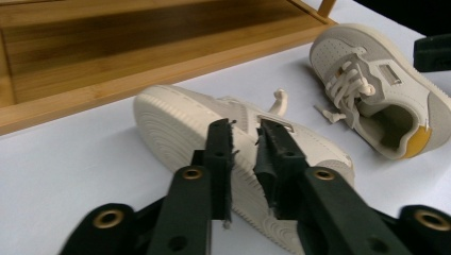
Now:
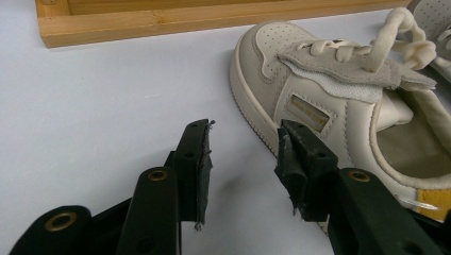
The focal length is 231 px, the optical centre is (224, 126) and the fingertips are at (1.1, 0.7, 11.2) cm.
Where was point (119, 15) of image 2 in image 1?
[60, 96]
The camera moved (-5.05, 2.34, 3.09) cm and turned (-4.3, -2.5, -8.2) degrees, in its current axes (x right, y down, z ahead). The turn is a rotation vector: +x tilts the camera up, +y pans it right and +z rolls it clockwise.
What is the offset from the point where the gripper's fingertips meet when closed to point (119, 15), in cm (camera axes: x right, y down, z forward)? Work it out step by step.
Match in image 1: (60, 96)
Lens distortion: small
Without the rotation = (60, 96) rotated by (4.3, 2.5, 8.2) degrees = (79, 57)
Shift in y = 57 - 15 = 42 px
Pixels from centre = 57 - 126 = -69 px
Depth = (focal length * move down - pixels from centre * move ahead) / shift = (231 * 2.34 - (-69) * 3.09) / 42 = (540.54 - (-213.21)) / 42 = 753.75 / 42 = 17.9 cm
Right of the camera ~ -8.2 cm
Down from the camera ~ -8.8 cm
Offset = (right, down, depth) - fingertips = (-8.2, -8.8, 17.9) - (1.1, 0.7, 11.2) = (-9.3, -9.5, 6.7) cm
Between the fingers? no
